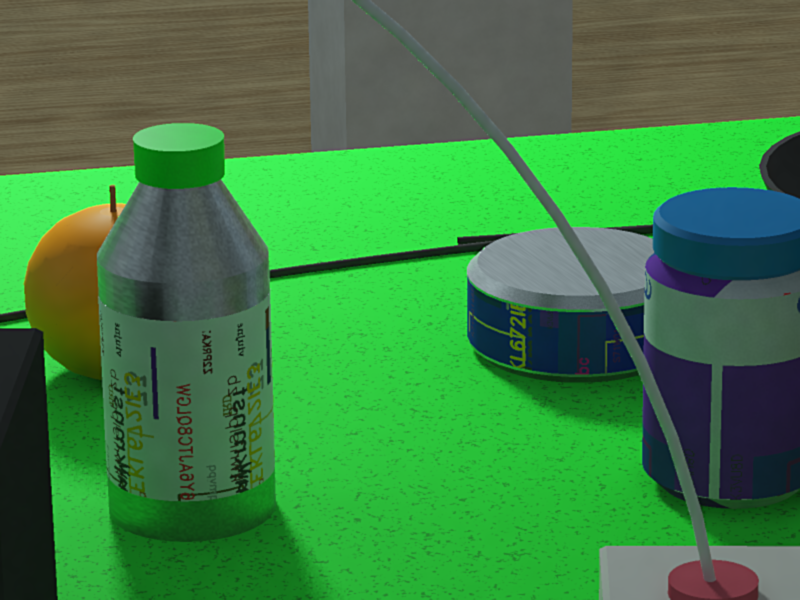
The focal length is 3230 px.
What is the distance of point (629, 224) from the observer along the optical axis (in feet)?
4.529

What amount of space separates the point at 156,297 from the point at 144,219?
0.026 m

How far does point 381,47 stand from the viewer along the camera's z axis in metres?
3.533

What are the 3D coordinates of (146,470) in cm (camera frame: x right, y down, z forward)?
(-8.5, 5.7, 108.0)

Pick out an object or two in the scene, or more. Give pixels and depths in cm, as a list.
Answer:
- jar [725, 344]: 107.9 cm
- can [557, 304]: 120.1 cm

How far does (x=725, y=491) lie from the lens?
109.8cm

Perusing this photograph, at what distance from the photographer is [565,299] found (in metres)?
1.202

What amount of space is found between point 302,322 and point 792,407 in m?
0.253

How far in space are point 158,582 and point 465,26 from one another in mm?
2522

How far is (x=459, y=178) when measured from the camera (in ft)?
4.726

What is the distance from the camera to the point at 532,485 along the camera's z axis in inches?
44.35

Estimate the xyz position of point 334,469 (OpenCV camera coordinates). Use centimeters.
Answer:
(-2.3, 6.0, 114.1)

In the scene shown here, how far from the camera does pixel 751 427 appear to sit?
1089mm

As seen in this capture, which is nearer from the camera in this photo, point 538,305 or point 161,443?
point 161,443

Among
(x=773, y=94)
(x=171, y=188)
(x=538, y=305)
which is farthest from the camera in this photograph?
(x=773, y=94)

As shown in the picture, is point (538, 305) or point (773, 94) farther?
point (773, 94)

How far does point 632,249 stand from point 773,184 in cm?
9.3

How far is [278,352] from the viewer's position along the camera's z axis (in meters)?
1.247
